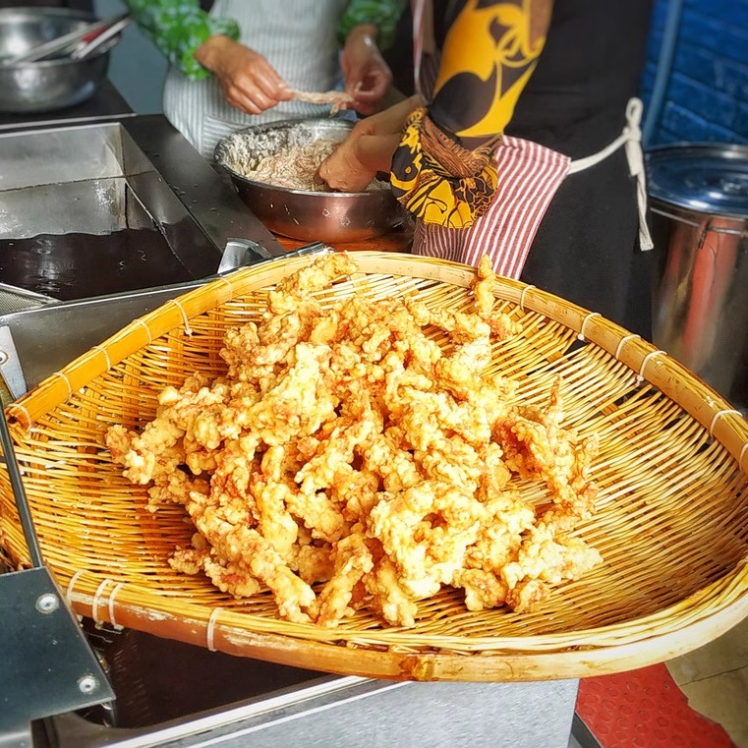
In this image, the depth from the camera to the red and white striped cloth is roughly 1.55 meters.
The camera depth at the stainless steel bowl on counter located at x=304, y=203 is 1.62 meters.
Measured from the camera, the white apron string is 1.66 meters away.
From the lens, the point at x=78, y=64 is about 2.11 meters away.
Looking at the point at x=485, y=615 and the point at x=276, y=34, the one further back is the point at x=276, y=34.
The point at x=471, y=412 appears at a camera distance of 1.24 meters.
